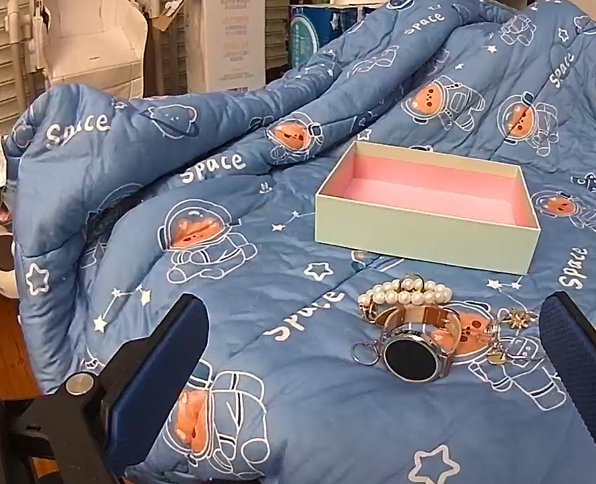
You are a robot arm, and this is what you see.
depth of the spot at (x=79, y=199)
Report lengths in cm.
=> The depth is 34.1 cm.
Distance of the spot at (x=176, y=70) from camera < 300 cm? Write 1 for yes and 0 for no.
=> 1
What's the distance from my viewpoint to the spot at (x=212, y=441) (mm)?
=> Looks like 231 mm.
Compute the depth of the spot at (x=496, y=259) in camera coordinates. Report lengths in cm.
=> It's roughly 33.0 cm from the lens.
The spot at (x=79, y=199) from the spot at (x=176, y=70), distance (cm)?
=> Looks like 123.2 cm.
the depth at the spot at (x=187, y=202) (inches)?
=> The spot at (x=187, y=202) sits about 15.1 in away.
